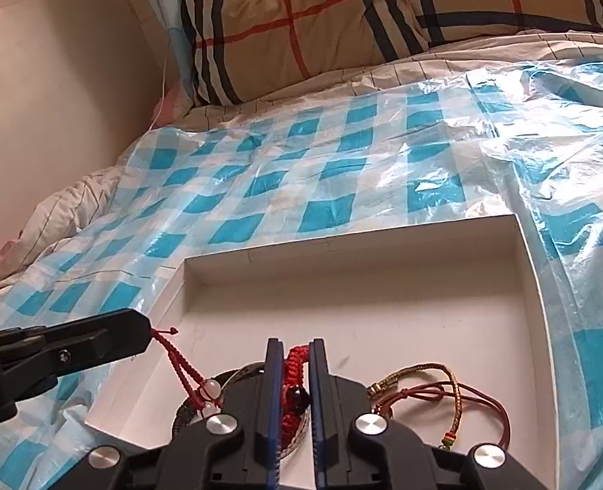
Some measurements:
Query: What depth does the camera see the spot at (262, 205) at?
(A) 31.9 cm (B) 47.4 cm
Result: B
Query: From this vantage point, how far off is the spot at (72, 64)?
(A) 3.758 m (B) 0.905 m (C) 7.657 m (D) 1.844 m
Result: B
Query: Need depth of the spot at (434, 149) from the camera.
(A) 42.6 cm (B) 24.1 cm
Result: A
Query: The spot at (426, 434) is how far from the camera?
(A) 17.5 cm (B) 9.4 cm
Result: A
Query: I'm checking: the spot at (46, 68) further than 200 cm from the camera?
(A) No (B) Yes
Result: A
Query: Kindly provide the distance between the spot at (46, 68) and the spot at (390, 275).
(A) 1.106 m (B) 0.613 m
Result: A
